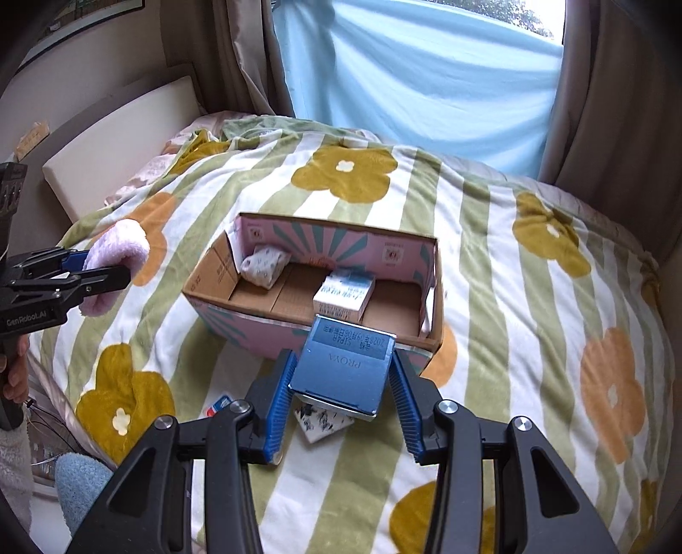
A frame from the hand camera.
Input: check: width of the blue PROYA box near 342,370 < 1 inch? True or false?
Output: false
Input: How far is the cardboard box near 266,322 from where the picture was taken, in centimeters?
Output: 26.5 centimeters
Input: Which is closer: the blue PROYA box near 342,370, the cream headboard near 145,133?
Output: the blue PROYA box
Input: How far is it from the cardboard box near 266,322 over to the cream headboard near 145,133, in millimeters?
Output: 875 millimeters
